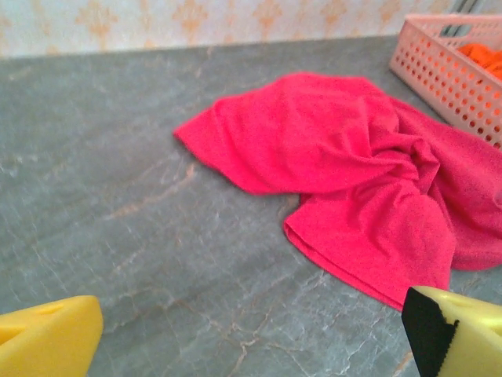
<question>Along the direction of approach, how far does the shirt at column 344, row 173 lie ahead of the tips, in centimeters? Tell me briefly.</question>
<answer>Still 21.4 centimeters.</answer>
<question>Determine if the shirt at column 344, row 173 is positioned left of the end effector. (Y/N)</question>
<answer>N.</answer>
